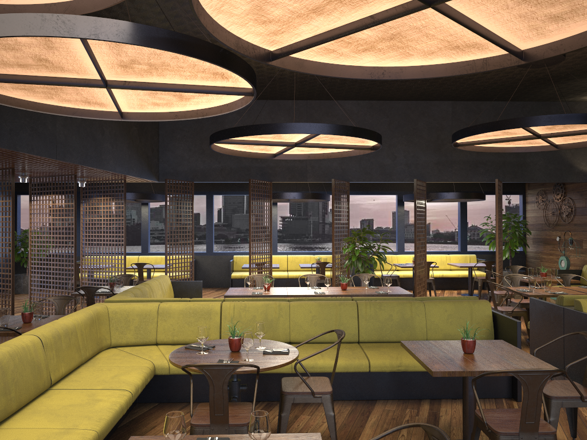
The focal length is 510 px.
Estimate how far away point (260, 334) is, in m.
4.093
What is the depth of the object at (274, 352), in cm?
400.7
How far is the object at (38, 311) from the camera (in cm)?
536.6
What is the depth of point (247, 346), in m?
3.714
